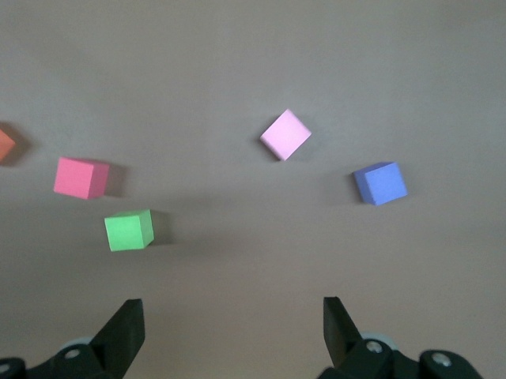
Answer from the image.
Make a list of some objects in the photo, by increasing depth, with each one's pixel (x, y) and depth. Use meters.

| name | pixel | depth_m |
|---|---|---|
| light pink cube | [86, 179] | 0.515 |
| light pink cube | [285, 135] | 0.516 |
| green cube | [132, 230] | 0.521 |
| blue cube | [379, 183] | 0.521 |
| orange cube | [7, 144] | 0.545 |

